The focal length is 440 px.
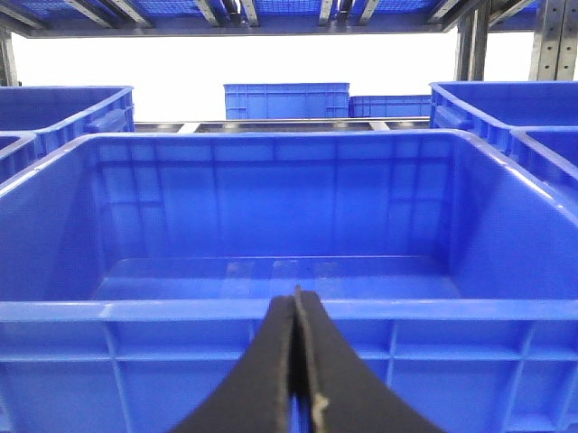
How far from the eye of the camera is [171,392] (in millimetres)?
234

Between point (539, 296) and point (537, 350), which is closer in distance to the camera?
point (537, 350)

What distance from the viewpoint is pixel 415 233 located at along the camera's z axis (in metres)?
0.529

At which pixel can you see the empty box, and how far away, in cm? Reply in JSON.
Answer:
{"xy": [136, 311], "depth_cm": 20.7}

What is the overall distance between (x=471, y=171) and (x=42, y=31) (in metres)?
2.093

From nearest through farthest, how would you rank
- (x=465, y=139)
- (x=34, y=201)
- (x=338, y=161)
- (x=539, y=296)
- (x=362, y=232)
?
(x=539, y=296)
(x=34, y=201)
(x=465, y=139)
(x=338, y=161)
(x=362, y=232)

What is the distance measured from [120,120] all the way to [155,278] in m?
0.320

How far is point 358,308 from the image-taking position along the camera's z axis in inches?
8.12

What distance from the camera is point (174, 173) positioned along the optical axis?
0.503 meters

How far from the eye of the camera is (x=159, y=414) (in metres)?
0.241

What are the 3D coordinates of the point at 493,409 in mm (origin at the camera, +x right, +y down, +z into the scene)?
(106, 107, 234)

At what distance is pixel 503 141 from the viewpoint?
502 millimetres

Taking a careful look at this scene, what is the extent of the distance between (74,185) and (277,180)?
211 mm

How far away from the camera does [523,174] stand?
0.359 meters

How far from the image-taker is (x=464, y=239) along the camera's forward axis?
46.1 cm

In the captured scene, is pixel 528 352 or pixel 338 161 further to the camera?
pixel 338 161

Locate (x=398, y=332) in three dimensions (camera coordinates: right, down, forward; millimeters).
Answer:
(50, 60, 211)

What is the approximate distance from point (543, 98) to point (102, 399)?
0.816 m
